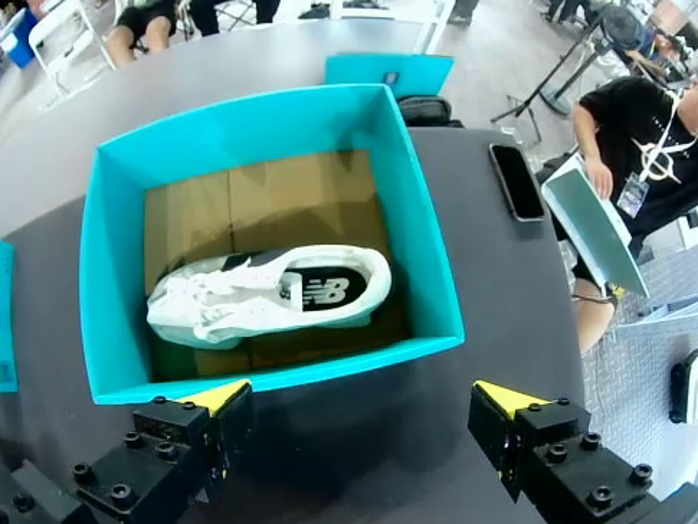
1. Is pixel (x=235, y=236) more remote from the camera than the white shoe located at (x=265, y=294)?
yes
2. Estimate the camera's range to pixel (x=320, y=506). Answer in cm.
31.4 cm
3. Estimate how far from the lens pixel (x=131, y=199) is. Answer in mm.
347 mm
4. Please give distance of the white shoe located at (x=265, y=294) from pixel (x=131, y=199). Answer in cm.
27.1 cm
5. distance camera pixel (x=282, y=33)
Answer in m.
0.613 m
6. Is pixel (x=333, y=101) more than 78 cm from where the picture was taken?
no
